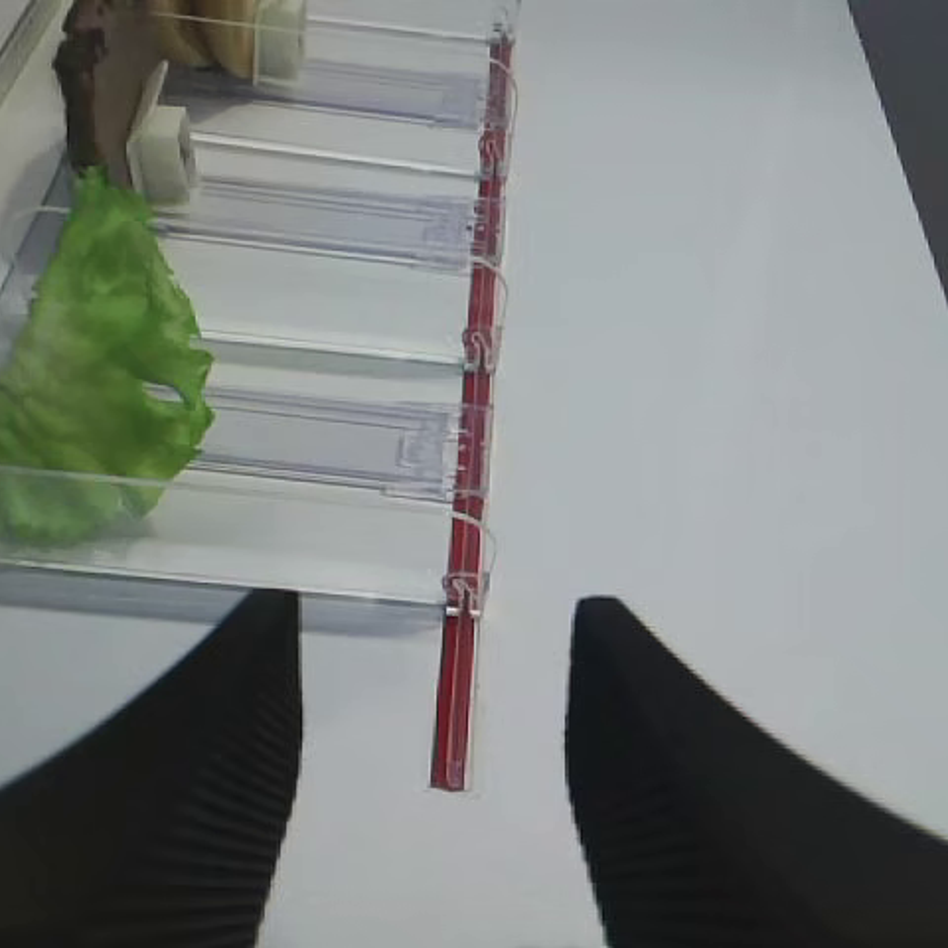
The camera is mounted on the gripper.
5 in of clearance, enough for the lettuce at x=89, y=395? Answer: Yes.
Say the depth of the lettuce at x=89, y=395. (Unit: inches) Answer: About 11.4 in.
